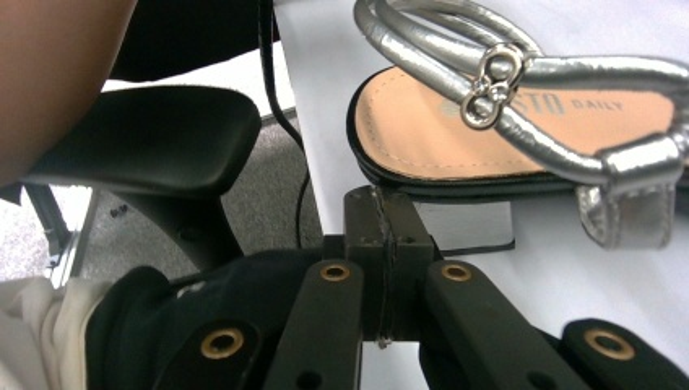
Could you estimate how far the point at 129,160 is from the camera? Depth: 23.7 centimeters.
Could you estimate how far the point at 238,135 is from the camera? Depth: 24.6 centimeters.
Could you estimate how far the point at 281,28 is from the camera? Depth: 24.5 centimeters.
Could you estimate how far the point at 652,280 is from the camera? Depth: 11.7 centimeters.
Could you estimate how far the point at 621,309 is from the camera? Depth: 11.5 centimeters.
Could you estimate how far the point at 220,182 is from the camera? Depth: 23.1 centimeters.
